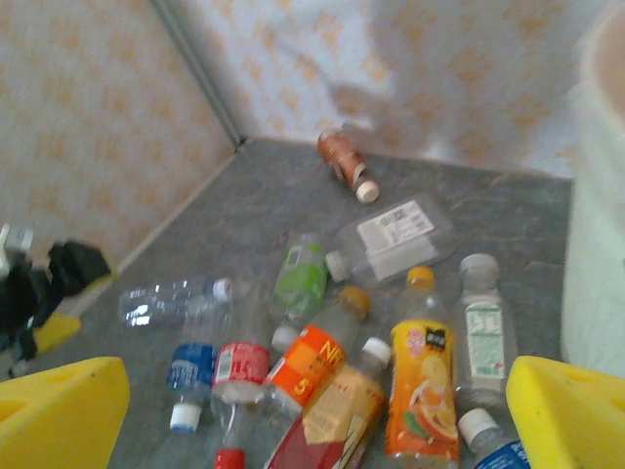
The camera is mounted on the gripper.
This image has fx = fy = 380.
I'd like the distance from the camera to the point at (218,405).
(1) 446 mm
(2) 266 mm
(1)
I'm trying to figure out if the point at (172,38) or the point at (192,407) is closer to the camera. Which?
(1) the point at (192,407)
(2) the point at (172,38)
(1)
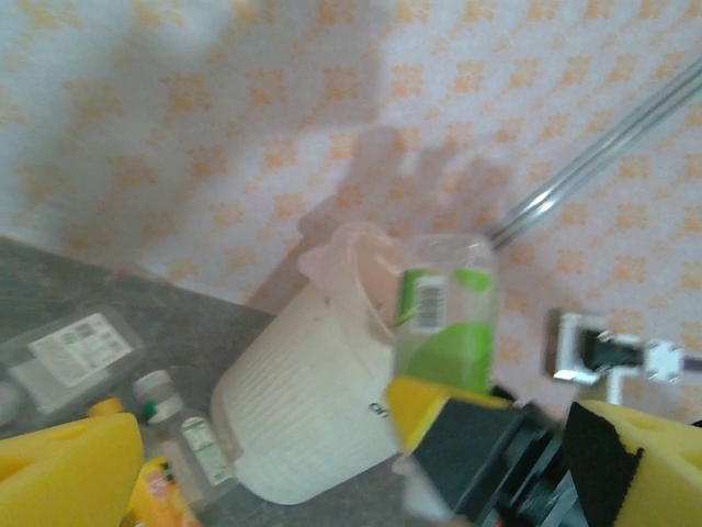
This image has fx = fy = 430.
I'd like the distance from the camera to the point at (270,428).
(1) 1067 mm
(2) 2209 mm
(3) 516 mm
(3)
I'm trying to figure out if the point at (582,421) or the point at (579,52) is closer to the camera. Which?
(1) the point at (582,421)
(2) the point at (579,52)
(1)
